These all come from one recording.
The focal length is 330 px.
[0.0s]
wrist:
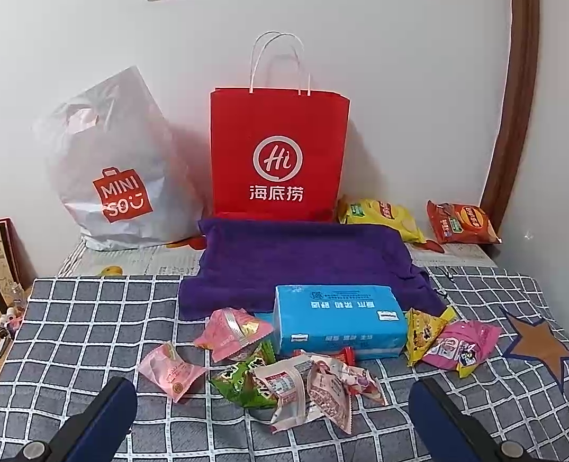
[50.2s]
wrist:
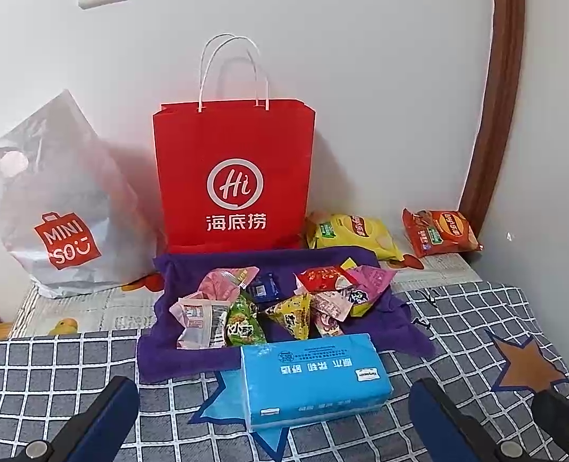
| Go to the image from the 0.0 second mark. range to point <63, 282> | 16.7 inches |
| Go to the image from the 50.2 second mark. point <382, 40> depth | 20.7 inches |
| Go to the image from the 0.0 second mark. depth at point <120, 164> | 18.6 inches |
